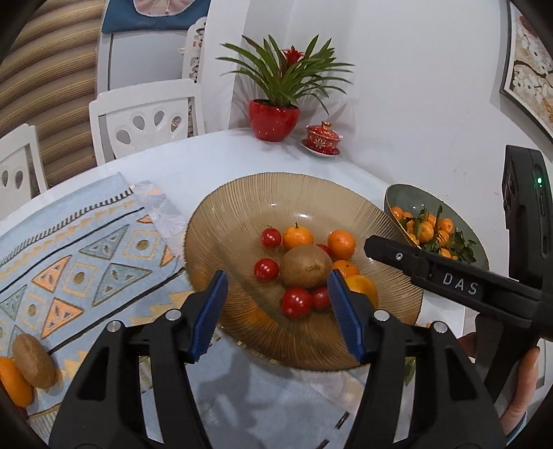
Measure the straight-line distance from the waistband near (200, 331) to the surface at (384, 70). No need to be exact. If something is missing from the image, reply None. None
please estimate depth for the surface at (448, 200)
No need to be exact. 460 mm
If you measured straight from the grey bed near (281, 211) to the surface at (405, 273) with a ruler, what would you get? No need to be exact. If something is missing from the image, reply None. None
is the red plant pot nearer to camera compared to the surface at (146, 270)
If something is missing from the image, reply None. no
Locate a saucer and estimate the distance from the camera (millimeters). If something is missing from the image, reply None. (328, 152), 570 mm
